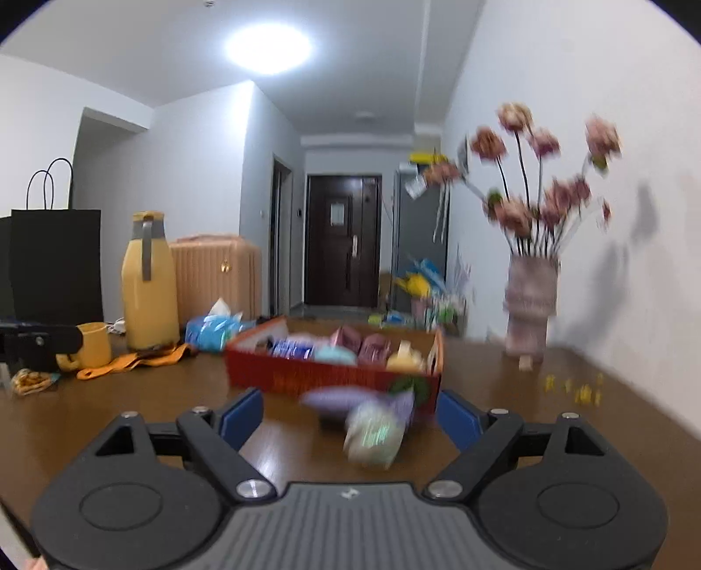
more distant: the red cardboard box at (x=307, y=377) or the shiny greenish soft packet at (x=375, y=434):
the red cardboard box
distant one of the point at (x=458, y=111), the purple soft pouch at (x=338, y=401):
the point at (x=458, y=111)
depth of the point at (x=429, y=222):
3.13 m
